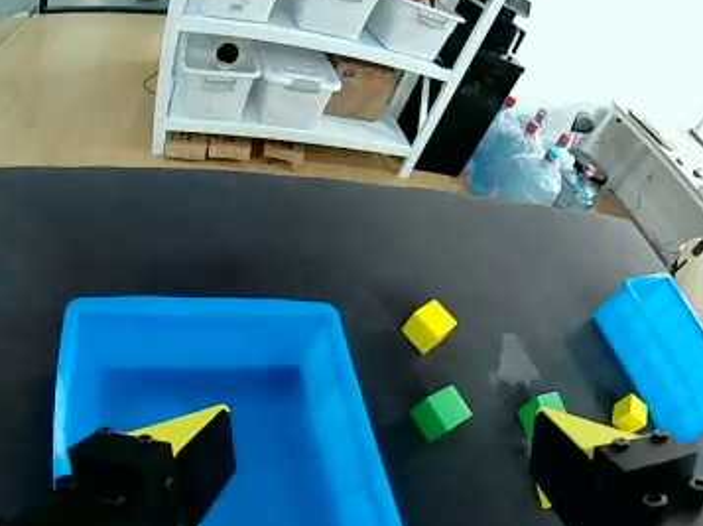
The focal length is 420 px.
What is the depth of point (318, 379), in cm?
27.0
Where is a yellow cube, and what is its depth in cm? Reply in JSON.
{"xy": [430, 324], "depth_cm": 34.8}
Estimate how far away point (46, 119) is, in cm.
125.4
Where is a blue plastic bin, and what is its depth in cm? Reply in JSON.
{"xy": [658, 337], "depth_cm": 41.2}
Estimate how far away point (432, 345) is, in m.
0.350
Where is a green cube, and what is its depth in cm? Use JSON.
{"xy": [444, 410], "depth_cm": 29.4}
